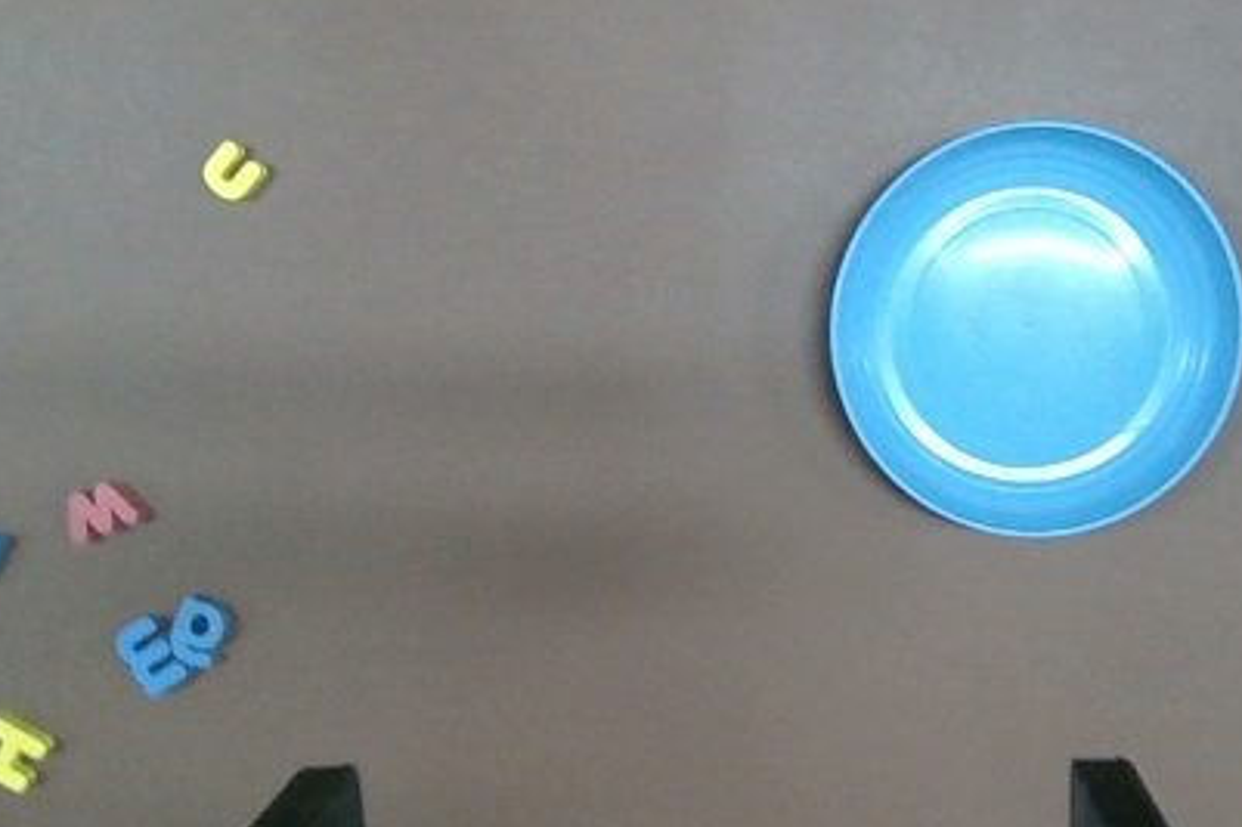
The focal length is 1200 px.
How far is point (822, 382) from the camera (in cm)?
59.2
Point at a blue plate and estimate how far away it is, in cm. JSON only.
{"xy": [1036, 339], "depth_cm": 58.5}
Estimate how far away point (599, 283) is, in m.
0.588
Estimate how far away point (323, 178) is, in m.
0.583
